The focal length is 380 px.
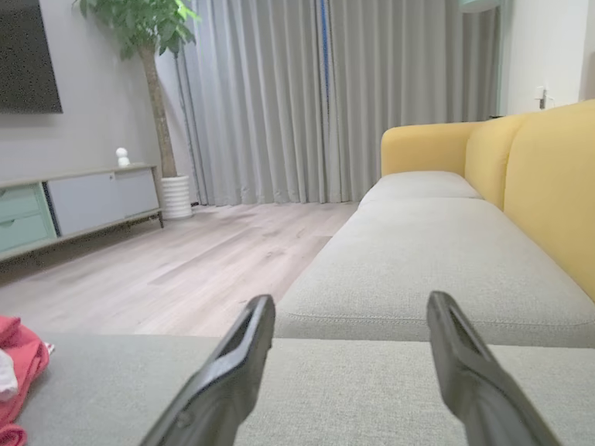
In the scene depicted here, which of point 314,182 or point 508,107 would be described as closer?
point 508,107

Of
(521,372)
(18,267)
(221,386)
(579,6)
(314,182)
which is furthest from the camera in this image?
(314,182)

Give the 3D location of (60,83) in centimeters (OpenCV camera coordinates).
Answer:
(-153.9, -90.4, 281.0)

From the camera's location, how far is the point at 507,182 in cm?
141.1

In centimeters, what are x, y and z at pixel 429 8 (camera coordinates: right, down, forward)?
(108.2, -175.5, 324.0)

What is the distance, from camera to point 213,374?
8.8cm

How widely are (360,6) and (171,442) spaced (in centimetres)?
385.6

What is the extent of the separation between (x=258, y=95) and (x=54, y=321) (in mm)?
2840

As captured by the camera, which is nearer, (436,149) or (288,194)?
(436,149)

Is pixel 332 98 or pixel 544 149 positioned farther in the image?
pixel 332 98

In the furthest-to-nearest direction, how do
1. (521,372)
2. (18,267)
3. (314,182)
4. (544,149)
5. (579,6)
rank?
(314,182) > (18,267) > (579,6) > (544,149) > (521,372)

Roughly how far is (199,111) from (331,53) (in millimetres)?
1400

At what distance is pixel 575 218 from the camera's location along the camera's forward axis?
725mm

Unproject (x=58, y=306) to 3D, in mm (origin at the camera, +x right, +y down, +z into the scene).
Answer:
(-1002, 357, 1691)

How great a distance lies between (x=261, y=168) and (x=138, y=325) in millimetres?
2715

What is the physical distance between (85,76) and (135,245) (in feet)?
4.226

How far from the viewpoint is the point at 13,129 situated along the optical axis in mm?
2476

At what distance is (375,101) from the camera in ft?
11.533

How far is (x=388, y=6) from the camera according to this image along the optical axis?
131.33 inches

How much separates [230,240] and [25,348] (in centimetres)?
214.9

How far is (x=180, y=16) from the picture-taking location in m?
3.238

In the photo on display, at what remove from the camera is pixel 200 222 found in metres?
3.327

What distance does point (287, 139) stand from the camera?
3.838 m
